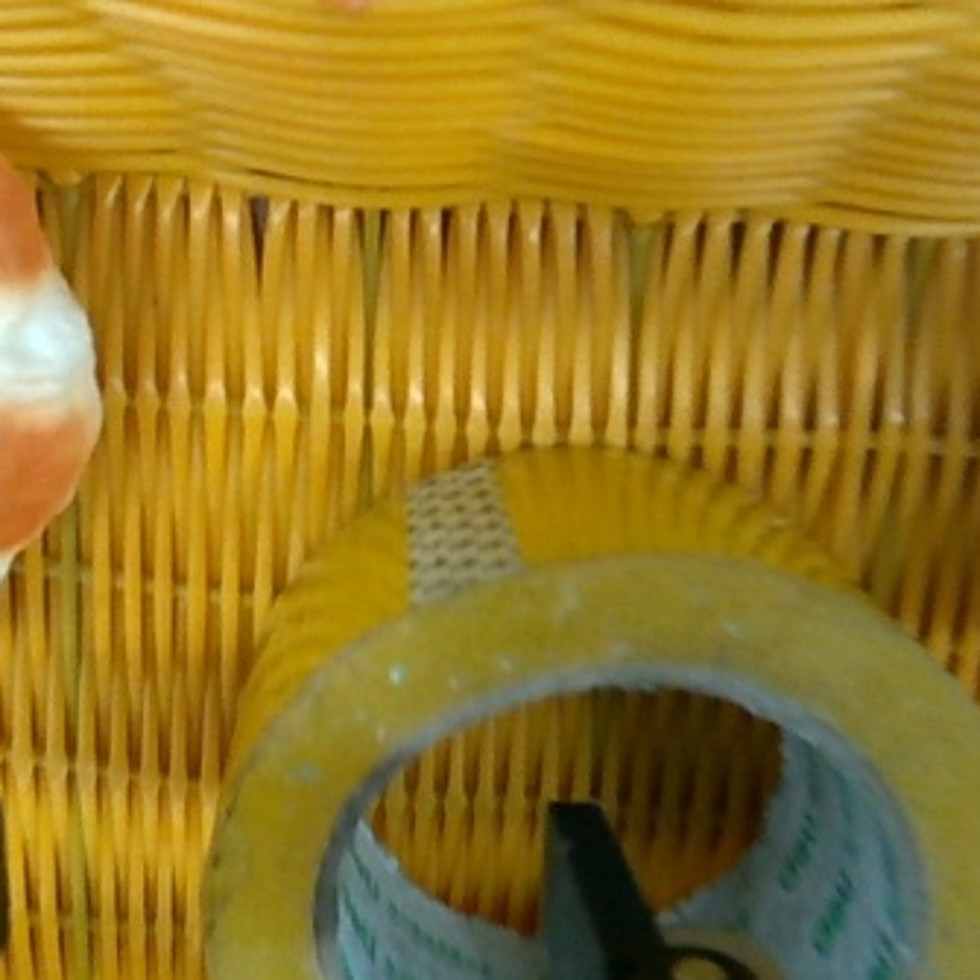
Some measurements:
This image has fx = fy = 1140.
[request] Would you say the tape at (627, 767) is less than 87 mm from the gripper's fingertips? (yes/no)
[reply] Yes.
